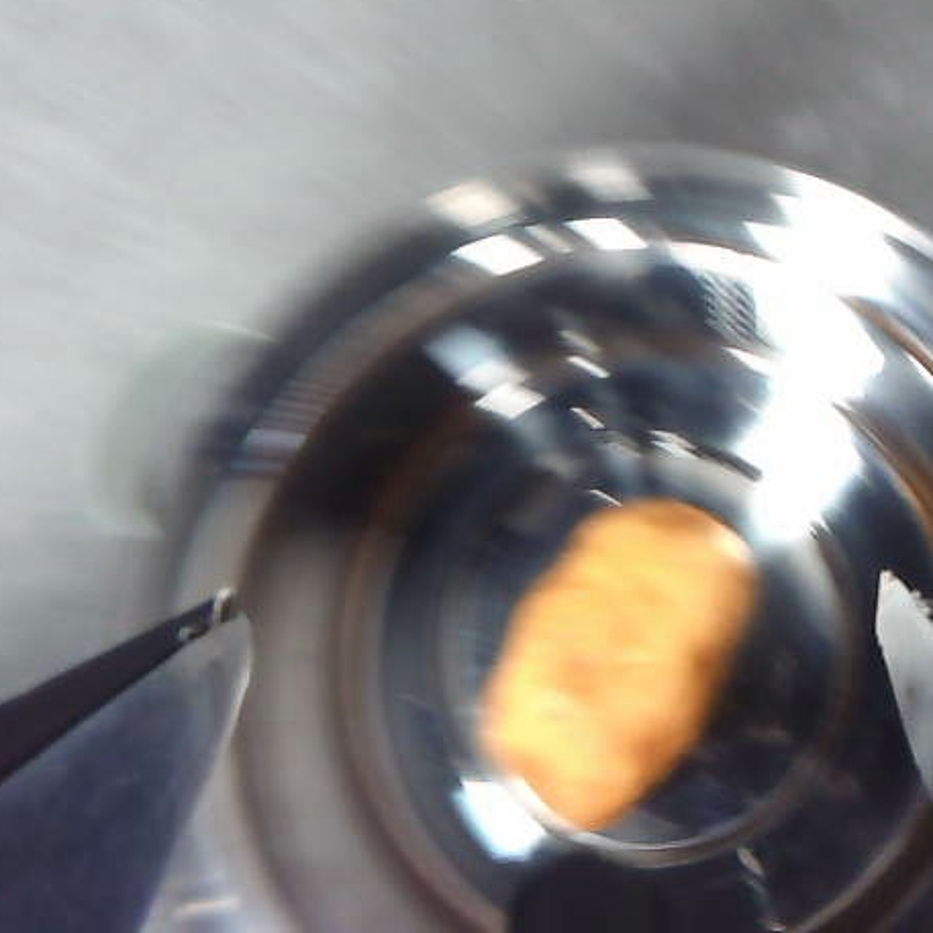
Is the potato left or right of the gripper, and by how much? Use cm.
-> right by 1.2 cm
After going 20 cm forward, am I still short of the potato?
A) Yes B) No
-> B)
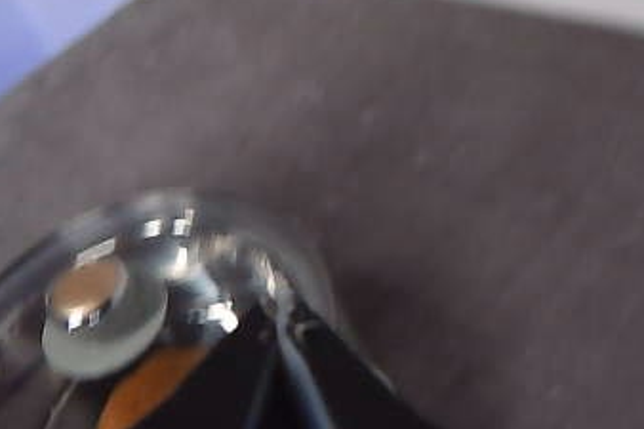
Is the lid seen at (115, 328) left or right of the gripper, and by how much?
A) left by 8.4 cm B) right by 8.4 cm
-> A)
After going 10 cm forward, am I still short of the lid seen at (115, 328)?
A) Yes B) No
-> A)
